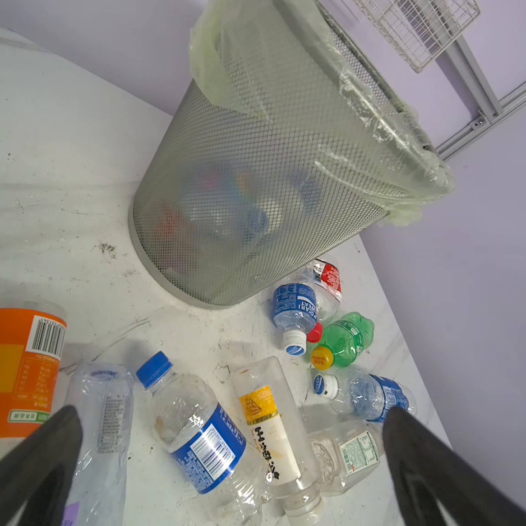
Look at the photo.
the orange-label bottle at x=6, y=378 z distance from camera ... 19 cm
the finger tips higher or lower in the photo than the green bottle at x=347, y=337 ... Lower
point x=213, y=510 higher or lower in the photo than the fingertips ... Lower
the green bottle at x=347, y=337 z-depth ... 47 cm
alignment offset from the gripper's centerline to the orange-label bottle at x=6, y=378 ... Left by 15 cm; down by 7 cm
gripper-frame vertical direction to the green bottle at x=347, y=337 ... Down
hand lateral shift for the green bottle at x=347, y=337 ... Right by 17 cm
